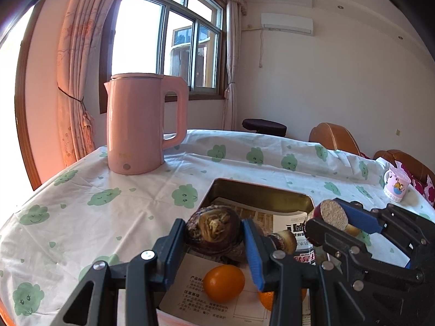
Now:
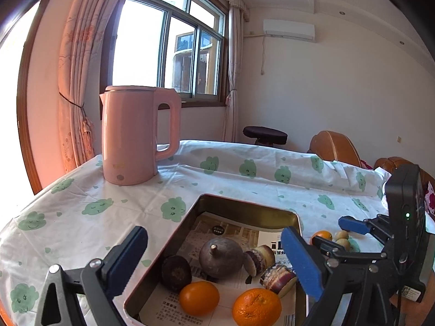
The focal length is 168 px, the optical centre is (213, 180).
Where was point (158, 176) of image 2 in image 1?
[165, 165]
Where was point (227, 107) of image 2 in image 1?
[226, 100]
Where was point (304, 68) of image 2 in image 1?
[303, 61]
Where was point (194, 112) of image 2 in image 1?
[193, 105]
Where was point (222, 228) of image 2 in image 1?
[236, 213]
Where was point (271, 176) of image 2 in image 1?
[277, 163]
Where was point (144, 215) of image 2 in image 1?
[155, 202]
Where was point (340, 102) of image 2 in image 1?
[338, 94]
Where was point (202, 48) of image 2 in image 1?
[200, 41]
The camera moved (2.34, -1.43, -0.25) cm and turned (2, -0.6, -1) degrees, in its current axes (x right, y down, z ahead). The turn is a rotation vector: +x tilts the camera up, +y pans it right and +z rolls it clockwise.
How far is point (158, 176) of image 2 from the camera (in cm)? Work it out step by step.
Same point in image 1: (165, 165)
Lens distortion: small
With the camera's turn undone = (165, 165) rotated by (-2, 0.6, 1) degrees = (167, 170)
Shift in x = 167 - 158 = 9 px, too small to triangulate
Estimated depth ≈ 38.8 cm
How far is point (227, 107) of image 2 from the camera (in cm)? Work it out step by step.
Same point in image 1: (226, 100)
Lens distortion: too large to triangulate
Estimated depth ≈ 221.0 cm
